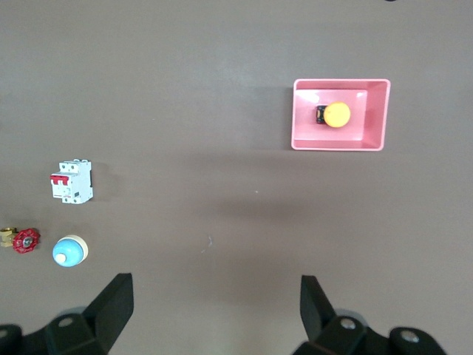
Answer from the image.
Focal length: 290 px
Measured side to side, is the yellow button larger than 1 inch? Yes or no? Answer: Yes.
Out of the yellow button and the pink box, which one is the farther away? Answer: pink box
